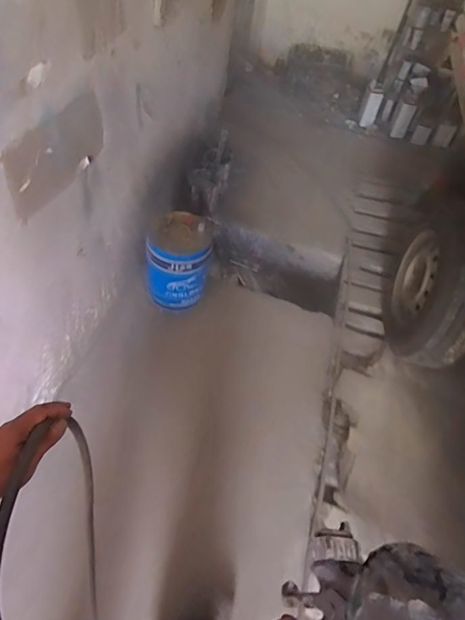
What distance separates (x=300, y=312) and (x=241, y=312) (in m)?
0.272

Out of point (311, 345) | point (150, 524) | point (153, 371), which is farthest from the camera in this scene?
point (311, 345)

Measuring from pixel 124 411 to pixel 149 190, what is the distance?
0.887 m

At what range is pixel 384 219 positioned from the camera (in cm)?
216.9

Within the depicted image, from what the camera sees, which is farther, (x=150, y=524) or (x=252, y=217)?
(x=252, y=217)

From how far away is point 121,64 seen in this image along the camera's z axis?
1.111 m

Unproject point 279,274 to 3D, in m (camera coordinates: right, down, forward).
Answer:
(0.253, -0.199, 2.171)

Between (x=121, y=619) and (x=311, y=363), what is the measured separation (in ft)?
3.423

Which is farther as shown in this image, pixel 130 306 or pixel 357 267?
pixel 357 267

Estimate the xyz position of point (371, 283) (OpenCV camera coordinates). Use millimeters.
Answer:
(678, -137, 1988)

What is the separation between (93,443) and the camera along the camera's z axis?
1.293 meters

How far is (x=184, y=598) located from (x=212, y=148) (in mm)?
1978

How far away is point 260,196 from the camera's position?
2.181 meters

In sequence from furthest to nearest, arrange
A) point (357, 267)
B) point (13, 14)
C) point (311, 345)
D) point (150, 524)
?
point (357, 267) → point (311, 345) → point (150, 524) → point (13, 14)

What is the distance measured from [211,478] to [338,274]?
1203mm

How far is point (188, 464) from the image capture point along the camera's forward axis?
1.365 m

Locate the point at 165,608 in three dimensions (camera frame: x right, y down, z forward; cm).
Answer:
(-18.8, 81.1, 113.3)

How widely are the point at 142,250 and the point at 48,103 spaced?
0.904m

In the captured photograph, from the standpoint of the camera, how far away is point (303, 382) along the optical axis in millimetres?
1618

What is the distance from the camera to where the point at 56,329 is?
4.051ft

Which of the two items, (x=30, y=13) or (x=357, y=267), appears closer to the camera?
(x=30, y=13)

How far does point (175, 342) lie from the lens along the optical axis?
161.4 centimetres

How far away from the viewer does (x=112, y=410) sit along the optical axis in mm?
1371
